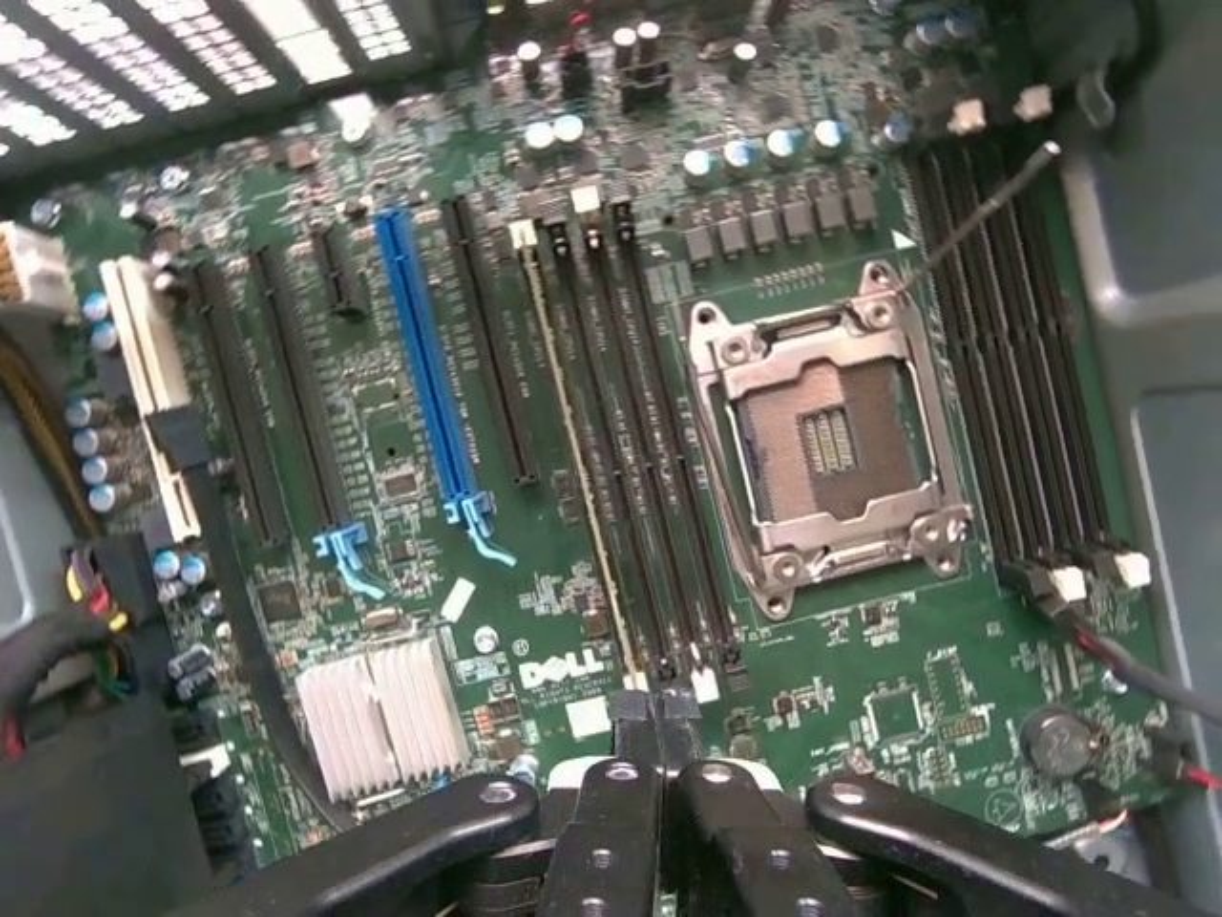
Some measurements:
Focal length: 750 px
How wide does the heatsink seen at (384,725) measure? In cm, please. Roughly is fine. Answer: Best guess: 5cm.
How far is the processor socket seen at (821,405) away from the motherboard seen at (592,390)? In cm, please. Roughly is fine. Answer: It's about 7cm.
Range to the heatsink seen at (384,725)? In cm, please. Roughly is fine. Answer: Roughly 24cm from the viewpoint.
